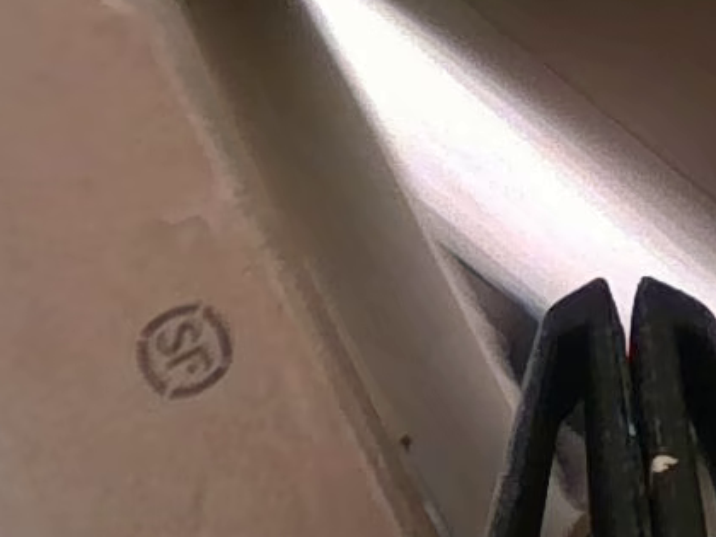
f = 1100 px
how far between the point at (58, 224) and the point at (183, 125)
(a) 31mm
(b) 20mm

b

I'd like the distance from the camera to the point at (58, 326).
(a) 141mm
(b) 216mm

a

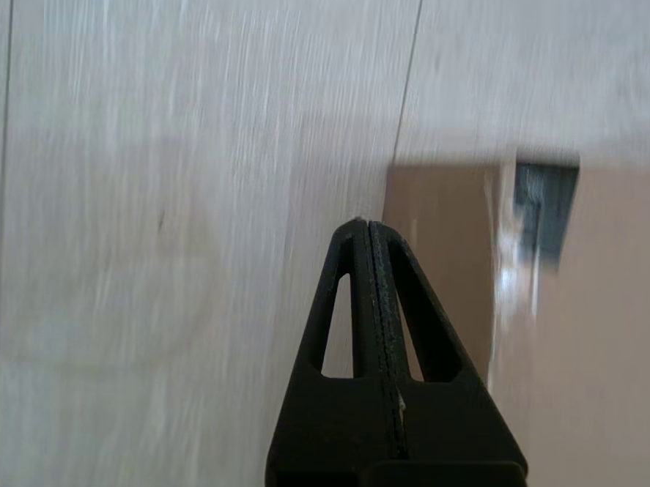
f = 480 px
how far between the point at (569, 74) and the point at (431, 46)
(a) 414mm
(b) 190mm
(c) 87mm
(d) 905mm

c

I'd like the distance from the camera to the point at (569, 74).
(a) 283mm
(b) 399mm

a

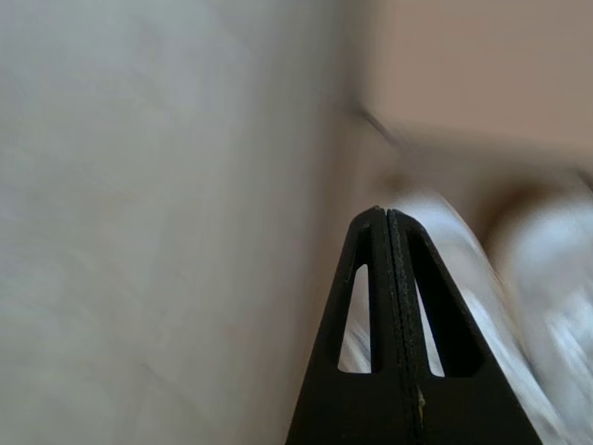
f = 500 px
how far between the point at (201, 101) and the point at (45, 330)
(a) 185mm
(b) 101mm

a

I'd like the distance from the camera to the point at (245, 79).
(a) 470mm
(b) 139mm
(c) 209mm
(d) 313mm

d

